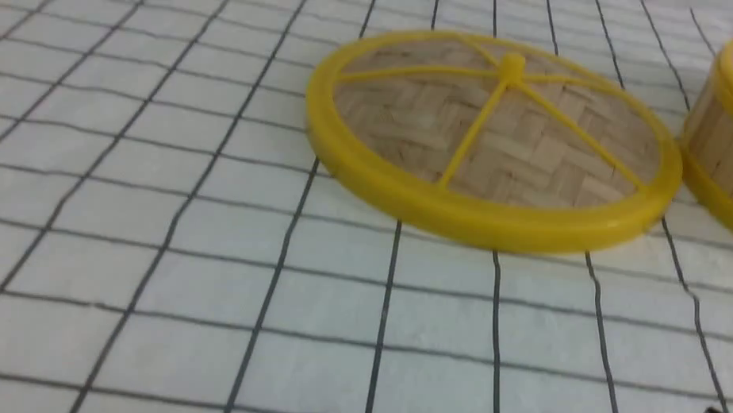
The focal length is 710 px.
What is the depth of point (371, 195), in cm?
35.0
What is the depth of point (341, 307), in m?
0.295
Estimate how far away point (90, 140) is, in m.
0.351
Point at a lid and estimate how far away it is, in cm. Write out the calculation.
Location: (490, 151)
Endpoints: (306, 100), (678, 187)
Apparent size = √((678 − 306)² + (187 − 100)²) = 382 px
Actual size ≈ 20.9 cm
Depth = focal length × actual size / apparent size = 710 × 20.9 / 382 = 38.8 cm
